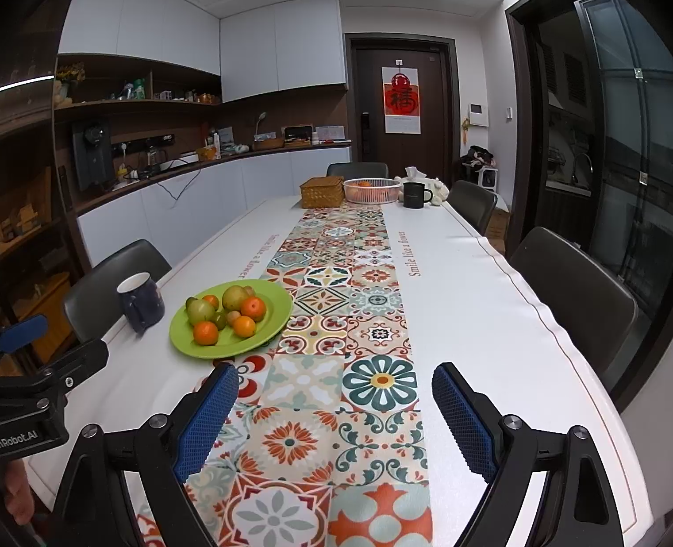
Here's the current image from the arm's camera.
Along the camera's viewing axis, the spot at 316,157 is 1.998 m out.
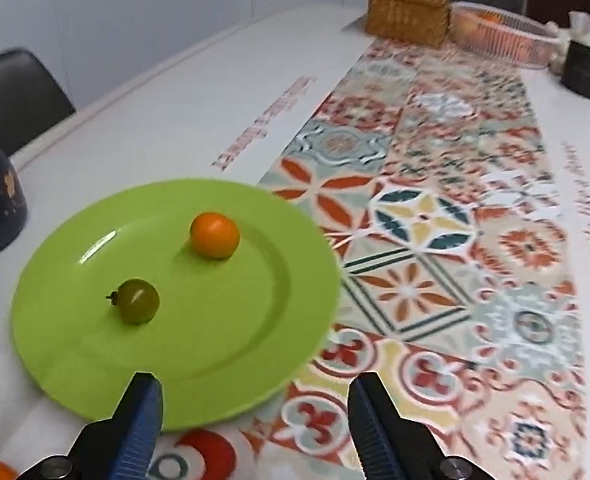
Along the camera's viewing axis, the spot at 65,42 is 0.973 m out.
